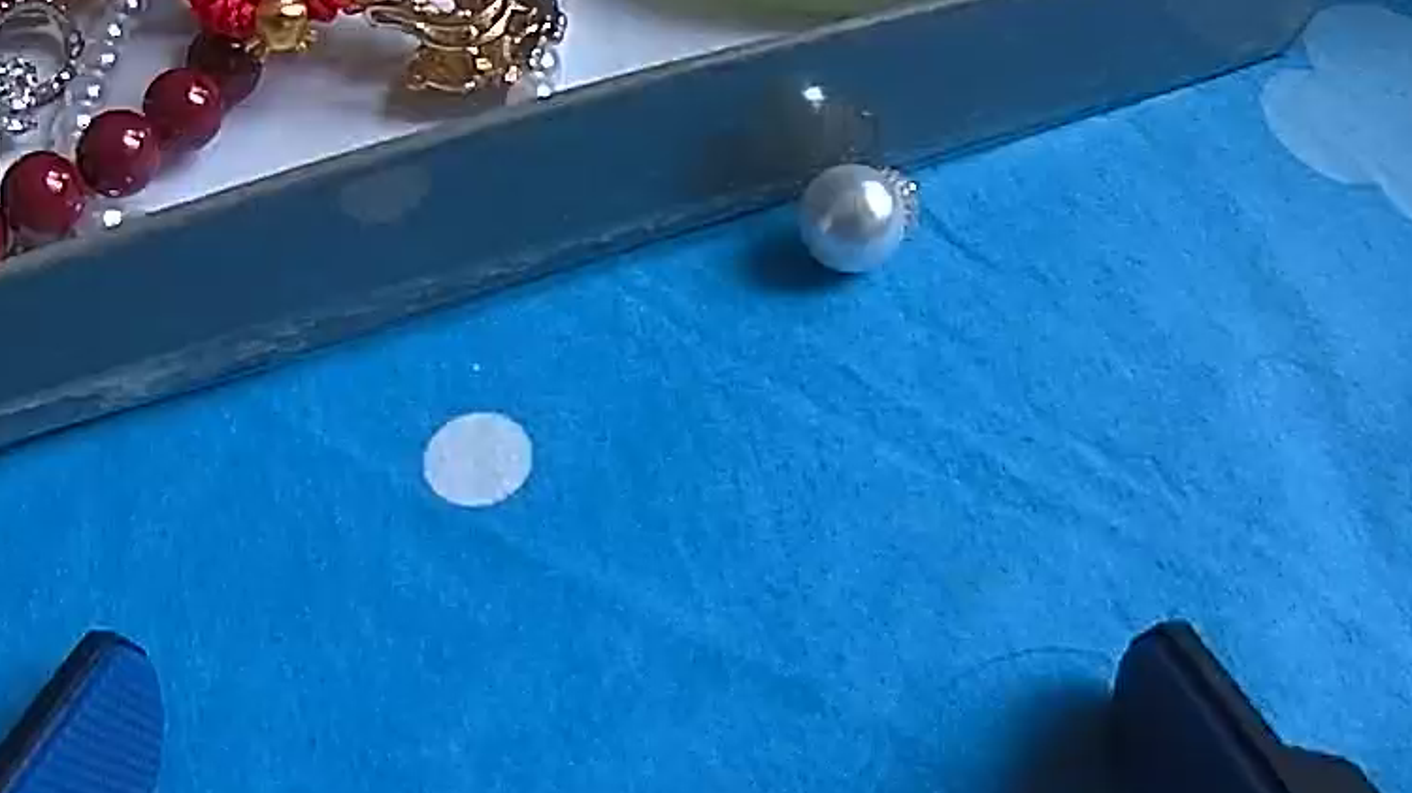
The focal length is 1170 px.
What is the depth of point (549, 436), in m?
0.133
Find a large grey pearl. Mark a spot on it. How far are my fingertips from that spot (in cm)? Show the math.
Where the fingertips would meet: at (636, 623), depth ≈ 13.1 cm
Large grey pearl: at (856, 215), depth ≈ 14.1 cm
Forward = object depth − fingertip depth = 14.1 − 13.1 = 1.0 cm
Right of the fingertips ≈ 2.7 cm
Down from the fingertips ≈ -4.8 cm
Straight-line distance = √(forward² + right² + down²) = √(1.0² + 2.7² + (-4.8)²) = 5.6 cm
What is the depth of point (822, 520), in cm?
12.6
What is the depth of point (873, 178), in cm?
14.2
